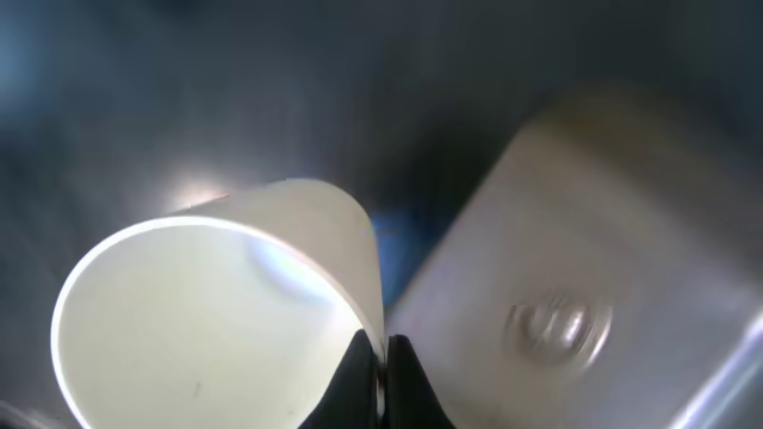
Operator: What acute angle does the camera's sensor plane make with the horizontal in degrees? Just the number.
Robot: 7
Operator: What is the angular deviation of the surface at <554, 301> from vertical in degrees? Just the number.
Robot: 89
